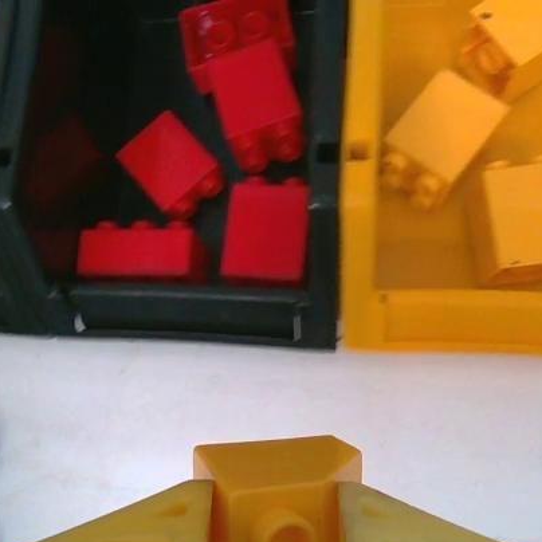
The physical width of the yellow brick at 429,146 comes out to 1.2 inches.
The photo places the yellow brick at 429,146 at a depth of 8.0 inches.
